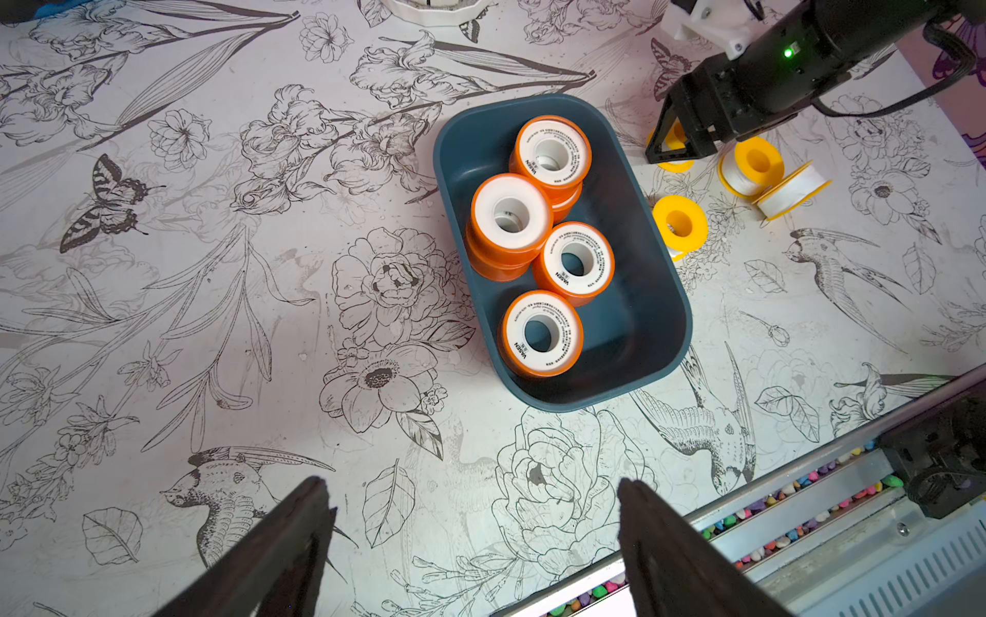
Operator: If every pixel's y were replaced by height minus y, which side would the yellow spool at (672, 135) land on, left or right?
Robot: right
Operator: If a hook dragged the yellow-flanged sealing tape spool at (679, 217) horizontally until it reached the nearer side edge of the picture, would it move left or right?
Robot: right
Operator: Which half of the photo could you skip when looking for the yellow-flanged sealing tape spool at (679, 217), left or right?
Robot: left
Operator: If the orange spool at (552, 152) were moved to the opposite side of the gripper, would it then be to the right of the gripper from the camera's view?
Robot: no
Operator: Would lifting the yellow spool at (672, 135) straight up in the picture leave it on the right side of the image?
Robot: yes
